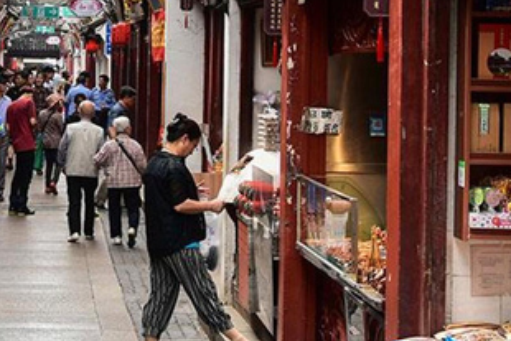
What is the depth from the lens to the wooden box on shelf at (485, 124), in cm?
660.2
